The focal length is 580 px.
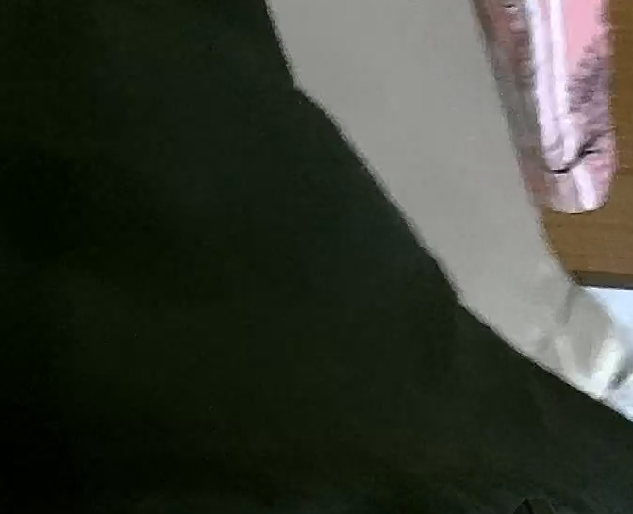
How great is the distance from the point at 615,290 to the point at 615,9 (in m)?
0.583

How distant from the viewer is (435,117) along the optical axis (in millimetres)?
393

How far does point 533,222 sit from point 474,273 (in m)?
0.285

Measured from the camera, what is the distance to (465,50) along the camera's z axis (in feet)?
1.496

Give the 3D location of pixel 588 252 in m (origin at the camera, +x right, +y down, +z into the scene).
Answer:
(0.463, -0.020, 0.932)

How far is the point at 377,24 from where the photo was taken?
315 millimetres

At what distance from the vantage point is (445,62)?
410 millimetres

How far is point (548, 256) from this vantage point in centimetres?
90.3

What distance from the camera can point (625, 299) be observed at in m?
0.995

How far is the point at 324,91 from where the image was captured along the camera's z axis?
268 mm

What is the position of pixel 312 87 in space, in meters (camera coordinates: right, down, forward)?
(-0.003, -0.078, 0.259)

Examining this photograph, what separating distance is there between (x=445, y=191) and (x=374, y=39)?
142 mm

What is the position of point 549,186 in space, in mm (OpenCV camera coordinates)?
(261, -87, 628)

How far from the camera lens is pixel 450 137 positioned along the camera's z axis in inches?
16.53

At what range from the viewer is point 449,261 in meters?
0.425
